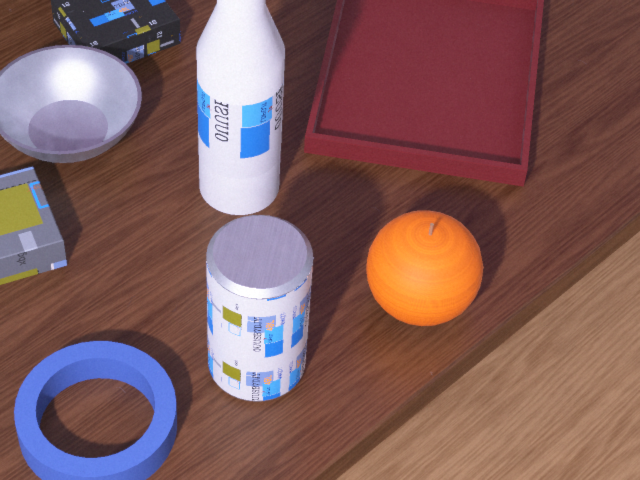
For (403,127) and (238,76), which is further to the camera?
(403,127)

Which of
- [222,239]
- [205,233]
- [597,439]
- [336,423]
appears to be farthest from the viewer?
[597,439]

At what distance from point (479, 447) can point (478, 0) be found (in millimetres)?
650

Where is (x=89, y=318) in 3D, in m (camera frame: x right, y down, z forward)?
(-0.160, 0.054, 1.002)

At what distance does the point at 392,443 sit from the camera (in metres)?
1.694

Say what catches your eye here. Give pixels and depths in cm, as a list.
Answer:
- can (258,306): 88.0 cm

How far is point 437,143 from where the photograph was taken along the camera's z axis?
1.120m

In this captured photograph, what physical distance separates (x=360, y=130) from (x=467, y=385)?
0.694m

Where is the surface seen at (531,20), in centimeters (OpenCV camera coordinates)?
(17.8, -18.4, 121.6)

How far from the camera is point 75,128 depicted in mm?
1110

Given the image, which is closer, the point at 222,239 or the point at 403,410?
the point at 222,239

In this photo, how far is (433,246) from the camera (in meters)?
0.964

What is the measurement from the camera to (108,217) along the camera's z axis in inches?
41.76

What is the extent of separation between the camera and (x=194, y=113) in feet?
3.713

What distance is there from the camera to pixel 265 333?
0.902 metres

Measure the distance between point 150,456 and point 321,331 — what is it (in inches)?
6.35

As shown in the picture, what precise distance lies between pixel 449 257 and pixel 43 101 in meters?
0.361

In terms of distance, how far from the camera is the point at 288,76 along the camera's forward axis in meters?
1.163
